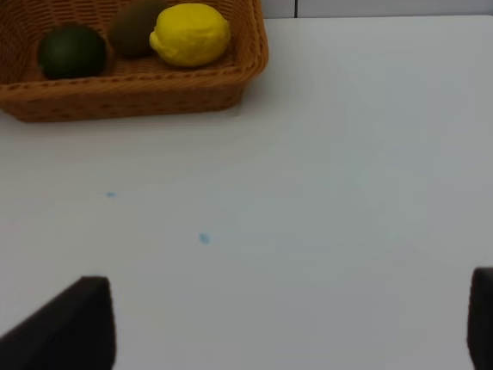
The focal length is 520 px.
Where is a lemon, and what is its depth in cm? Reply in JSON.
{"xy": [190, 36], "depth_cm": 54.0}
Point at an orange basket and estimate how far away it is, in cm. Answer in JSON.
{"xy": [142, 86], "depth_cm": 47.9}
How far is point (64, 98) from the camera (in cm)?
49.2
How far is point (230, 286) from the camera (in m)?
0.414
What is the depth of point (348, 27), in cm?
66.2
